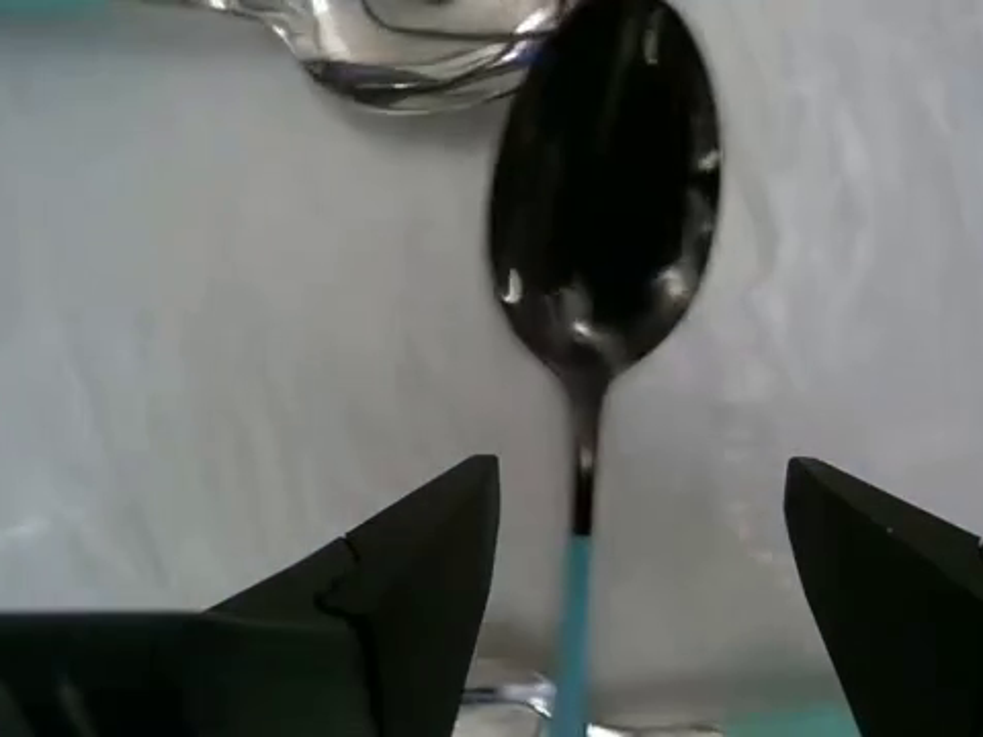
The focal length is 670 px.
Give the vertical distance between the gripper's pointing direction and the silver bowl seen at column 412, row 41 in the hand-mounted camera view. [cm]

Up by 7.0 centimeters

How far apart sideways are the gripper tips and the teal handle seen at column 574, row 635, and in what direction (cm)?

Left by 1.3 centimeters

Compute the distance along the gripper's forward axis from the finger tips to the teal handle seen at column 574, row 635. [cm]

1.8 centimeters

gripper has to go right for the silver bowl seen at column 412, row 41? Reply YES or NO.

NO

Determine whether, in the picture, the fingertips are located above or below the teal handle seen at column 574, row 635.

Above

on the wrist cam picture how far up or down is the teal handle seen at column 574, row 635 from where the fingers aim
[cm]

Down by 4.8 centimeters

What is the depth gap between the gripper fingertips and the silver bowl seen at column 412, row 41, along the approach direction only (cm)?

4.2 centimeters

